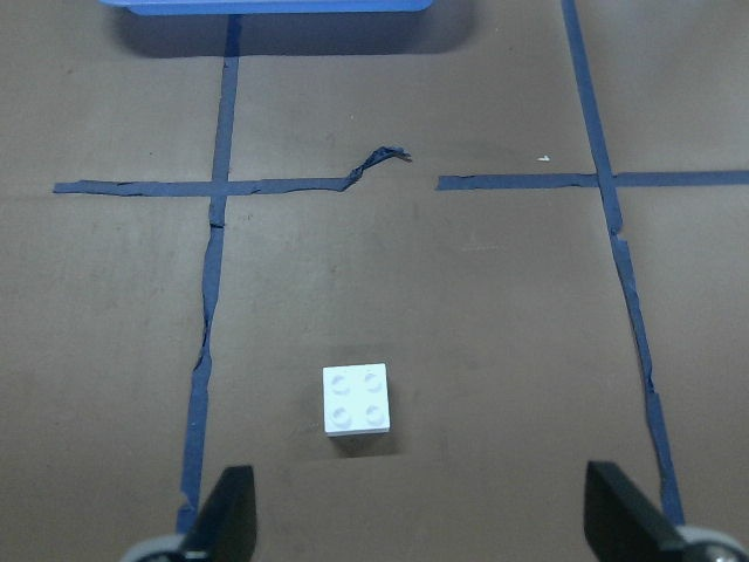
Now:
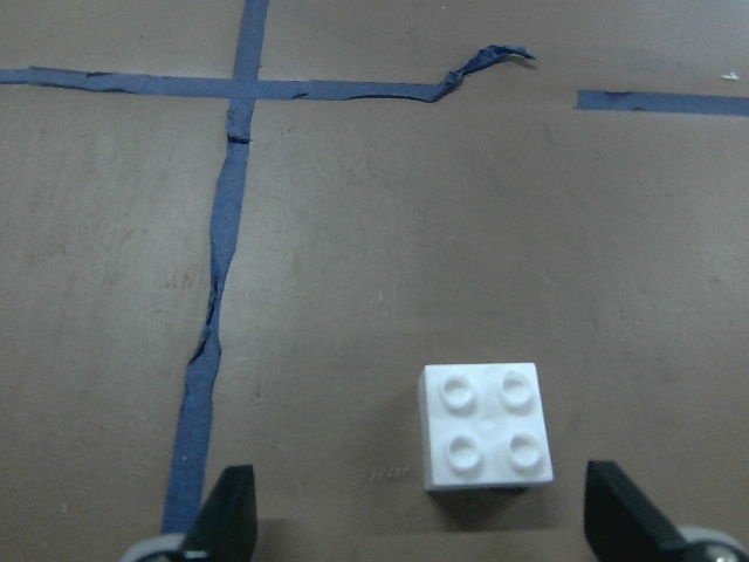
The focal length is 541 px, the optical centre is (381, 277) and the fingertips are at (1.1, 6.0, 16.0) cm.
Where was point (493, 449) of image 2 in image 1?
[357, 412]
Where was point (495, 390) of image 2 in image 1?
[360, 380]
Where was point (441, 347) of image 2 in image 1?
[340, 354]
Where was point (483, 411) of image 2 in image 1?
[353, 392]
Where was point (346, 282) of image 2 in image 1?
[284, 317]
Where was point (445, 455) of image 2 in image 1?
[331, 417]
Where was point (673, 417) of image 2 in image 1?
[475, 389]
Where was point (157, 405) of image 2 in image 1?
[177, 395]
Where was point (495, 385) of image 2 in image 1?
[361, 378]
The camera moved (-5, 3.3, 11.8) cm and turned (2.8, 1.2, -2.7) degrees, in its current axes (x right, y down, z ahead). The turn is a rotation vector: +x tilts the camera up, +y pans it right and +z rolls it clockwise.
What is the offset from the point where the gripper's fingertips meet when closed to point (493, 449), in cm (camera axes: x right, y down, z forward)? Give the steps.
In image 1: (357, 412)
Lens distortion: small
With the camera's turn undone = (357, 412) rotated by (-2.8, -1.2, 2.7) degrees = (338, 439)
Parallax in x = 338 - 493 = -155 px
Pixels from centre = 338 - 381 = -43 px
Depth = (focal length × move right - pixels from centre × move ahead) / parallax = (541 × (-5) - (-43) × 11.8) / (-155) = (-2705 - (-507.4)) / (-155) = -2197.6 / (-155) = 14.2 cm
Right of the camera = (x - centre x) × depth / focal length = (493 - 381) × 14.2 / 541 = 2.9 cm
Down from the camera = (y - centre y) × depth / focal length = (449 - 277) × 14.2 / 541 = 4.5 cm
From the fingertips = (right, down, depth) - fingertips = (2.9, 4.5, 14.2) - (1.1, 6.0, 16.0) = (1.8, -1.5, -1.8) cm
Is that point where the fingertips would close? maybe
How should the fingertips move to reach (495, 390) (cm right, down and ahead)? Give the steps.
In image 1: (360, 380)
Lens distortion: small
With the camera's turn undone = (360, 380) rotated by (-2.8, -1.2, 2.7) degrees = (343, 406)
Parallax in x = 343 - 495 = -152 px
Pixels from centre = 343 - 381 = -38 px
Depth = (focal length × move right - pixels from centre × move ahead) / parallax = (541 × (-5) - (-38) × 11.8) / (-152) = (-2705 - (-448.4)) / (-152) = -2256.6 / (-152) = 14.8 cm
Right of the camera = (x - centre x) × depth / focal length = (495 - 381) × 14.8 / 541 = 3.1 cm
Down from the camera = (y - centre y) × depth / focal length = (390 - 277) × 14.8 / 541 = 3.1 cm
From the fingertips = (right, down, depth) - fingertips = (3.1, 3.1, 14.8) - (1.1, 6.0, 16.0) = (2.0, -2.9, -1.2) cm
Is that point where the fingertips would close? no
